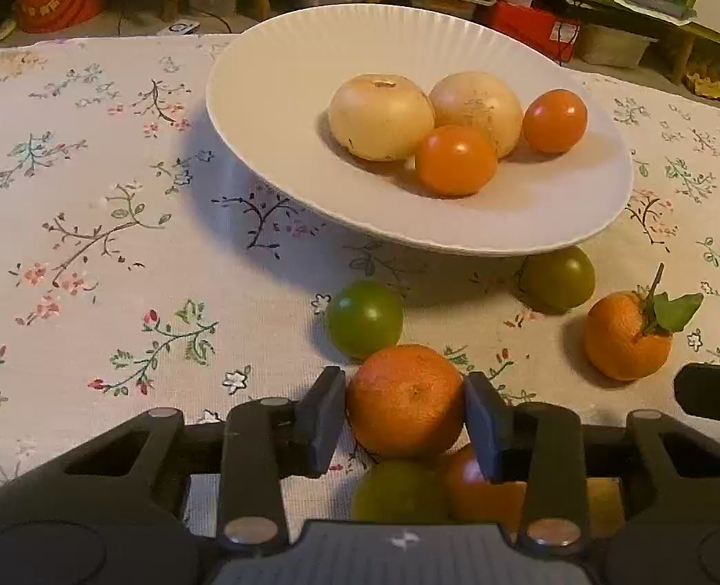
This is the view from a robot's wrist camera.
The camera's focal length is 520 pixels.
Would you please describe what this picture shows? A dark two-fingered gripper is at an orange fruit on a cloth-covered table, with other green and orange round produce nearby and a white plate holding two pale and two orange round items.
Compare the depth of the point at (404, 399) and the white plate at (294, 66). Which is farther? white plate
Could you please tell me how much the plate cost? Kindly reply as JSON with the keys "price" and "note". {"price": null, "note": "The photo doesn't show what the plate cost, so I can't tell."}
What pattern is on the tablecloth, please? Floral sprigs with small leaves
Give me the direct distance from the green fruit at (364, 318) to the white plate at (294, 66). Give it in mm. Leave out the unit. 156
